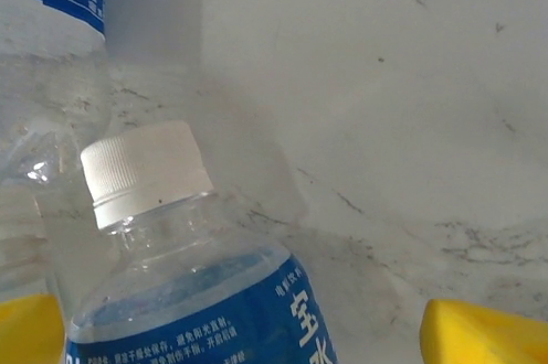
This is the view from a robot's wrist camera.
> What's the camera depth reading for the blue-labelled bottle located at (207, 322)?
8.9 cm
